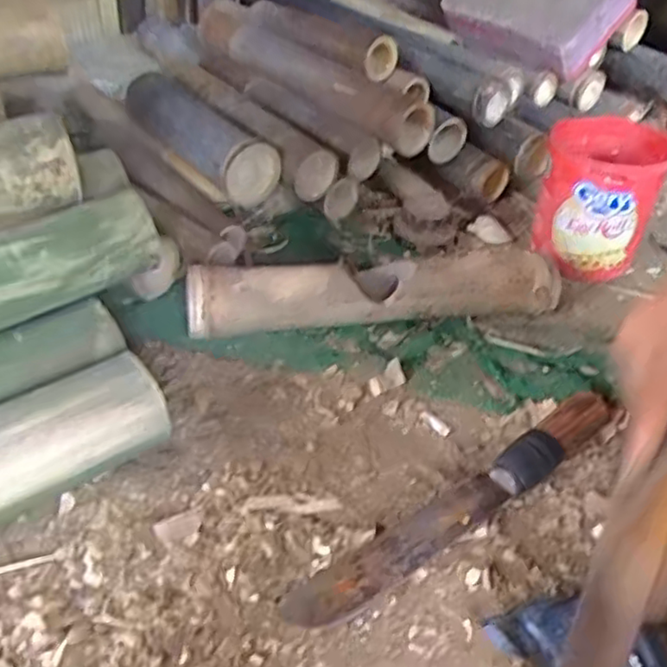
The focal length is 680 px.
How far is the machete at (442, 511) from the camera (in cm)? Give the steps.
Opposite edges: (290, 623), (607, 405)
True span ≈ 31.0 cm
Span in the image = √((607 - 290)² + (623 - 405)²) = 385 px
Distance = focal length × true span / span in the image = 680 × 31.0 / 385 = 54.8 cm
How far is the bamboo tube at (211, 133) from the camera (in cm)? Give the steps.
Opposite edges: (127, 89), (274, 190)
True span ≈ 23.3 cm
Span in the image = √((274 - 127)² + (190 - 89)²) = 178 px
Distance = focal length × true span / span in the image = 680 × 23.3 / 178 = 89.0 cm
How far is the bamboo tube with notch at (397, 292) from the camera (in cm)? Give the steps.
Opposite edges: (185, 304), (561, 280)
True span ≈ 39.6 cm
Span in the image = √((561 - 185)² + (304 - 280)²) = 377 px
Distance = focal length × true span / span in the image = 680 × 39.6 / 377 = 71.4 cm
